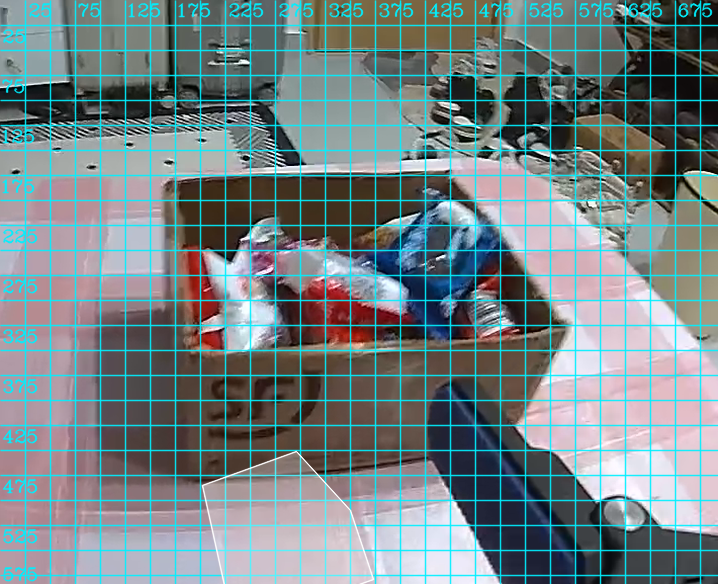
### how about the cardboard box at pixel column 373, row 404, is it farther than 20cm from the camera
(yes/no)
Yes

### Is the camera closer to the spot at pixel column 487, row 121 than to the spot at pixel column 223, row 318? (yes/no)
No

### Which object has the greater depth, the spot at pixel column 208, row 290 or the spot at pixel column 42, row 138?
spot at pixel column 42, row 138

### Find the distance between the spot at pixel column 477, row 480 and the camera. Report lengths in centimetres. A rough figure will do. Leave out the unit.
10

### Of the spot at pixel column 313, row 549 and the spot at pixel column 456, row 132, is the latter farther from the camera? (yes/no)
Yes

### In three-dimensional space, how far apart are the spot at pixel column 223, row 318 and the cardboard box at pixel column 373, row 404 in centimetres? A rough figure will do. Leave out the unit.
11

